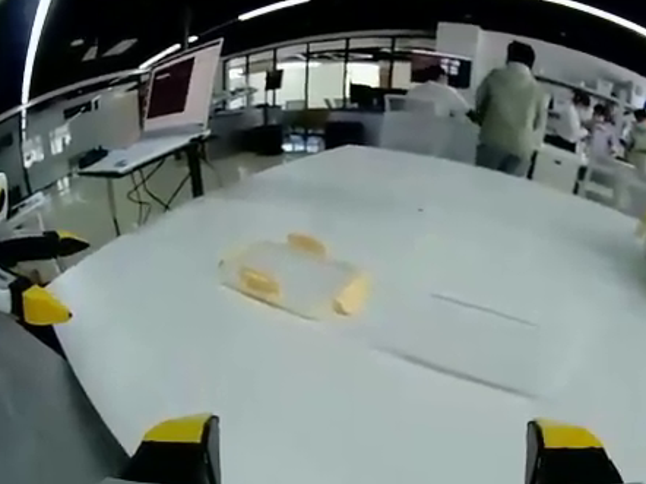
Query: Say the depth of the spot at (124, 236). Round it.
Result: 22 inches.
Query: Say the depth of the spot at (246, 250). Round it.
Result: 17 inches.
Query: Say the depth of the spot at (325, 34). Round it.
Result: 170 inches.
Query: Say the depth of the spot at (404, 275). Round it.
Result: 15 inches.
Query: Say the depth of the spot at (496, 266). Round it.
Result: 16 inches.
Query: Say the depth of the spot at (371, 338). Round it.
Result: 11 inches.
